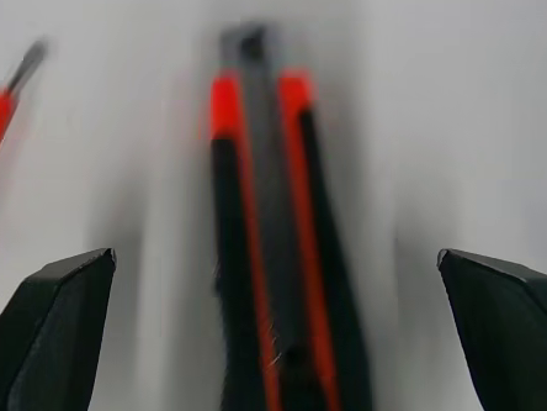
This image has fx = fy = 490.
<question>how much behind the point at (x=35, y=327) is the point at (x=139, y=348)
Answer in centimetres. Just the number.</question>
<answer>4.3</answer>
<question>6.7 cm — is the point at (x=355, y=248) closer than that to the camera? (Y/N)</question>
<answer>N.</answer>
<question>distance from camera to the point at (x=393, y=203)? Answer in centimetres. Just the number.</question>
<answer>12.3</answer>
<question>What distance is the point at (x=159, y=368) from the camera at? Answer in centimetres. Just the number.</question>
<answer>10.5</answer>
<question>How distant is the point at (x=159, y=368) from the point at (x=166, y=364)? Answer in centimetres. Just the number.</question>
<answer>0.2</answer>
<question>is the point at (x=166, y=364) further away than 6 cm from cam
(Y/N)</question>
<answer>Y.</answer>
<question>Find the depth of the point at (x=399, y=362). Answer in centimetres. Just the number.</question>
<answer>11.1</answer>
<question>how far is the point at (x=355, y=248) from the point at (x=35, y=327) in real life
Answer in centimetres. Just the number.</question>
<answer>7.6</answer>
